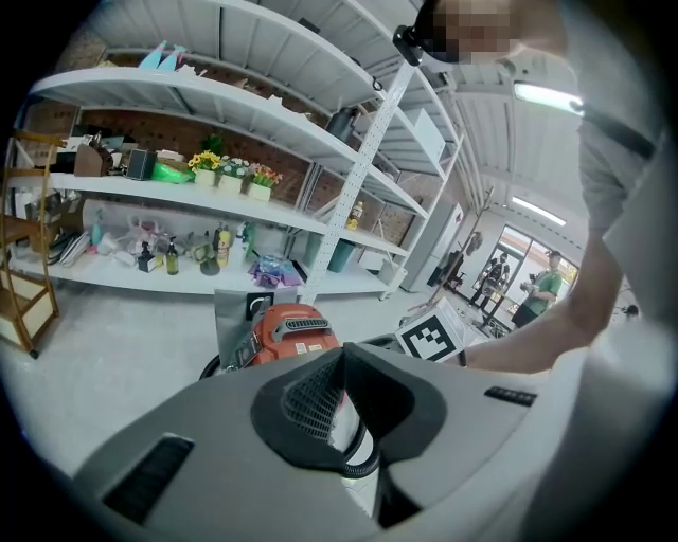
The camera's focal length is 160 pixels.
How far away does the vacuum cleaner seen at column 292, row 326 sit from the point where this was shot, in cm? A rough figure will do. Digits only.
33

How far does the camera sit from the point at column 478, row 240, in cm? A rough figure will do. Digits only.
141

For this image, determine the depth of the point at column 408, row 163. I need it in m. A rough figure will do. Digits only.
1.40

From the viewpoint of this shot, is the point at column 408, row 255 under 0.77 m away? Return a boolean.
false

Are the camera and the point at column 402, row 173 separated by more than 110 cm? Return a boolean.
true

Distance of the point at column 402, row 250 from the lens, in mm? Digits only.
1517

